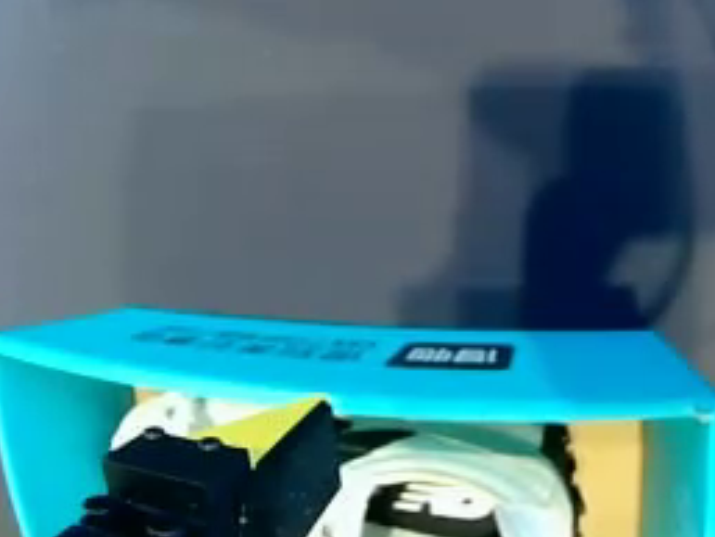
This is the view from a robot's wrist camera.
### Let me know the depth of the spot at (663, 229).
(A) 30.5 cm
(B) 47.8 cm
(C) 74.8 cm
(D) 117.0 cm
A

### What's the camera's distance to the spot at (285, 243)?
(A) 22.3 cm
(B) 63.8 cm
(C) 37.8 cm
(D) 107.9 cm
C

### how about the spot at (51, 254), is it farther than 21 cm from the camera
(A) Yes
(B) No
A

### Could you estimate how far the spot at (582, 468) is from the camera?
(A) 56.0 cm
(B) 96.4 cm
(C) 165.8 cm
(D) 32.6 cm
D

### From the camera, how far is the spot at (685, 123)?
(A) 29.6 cm
(B) 13.5 cm
A

### Distance between the spot at (685, 123) and the spot at (285, 243) please
(A) 25.8 cm
(B) 45.8 cm
A

### In this picture, how far from the camera is the spot at (471, 57)?
(A) 33.3 cm
(B) 79.9 cm
(C) 51.6 cm
(D) 21.5 cm
A

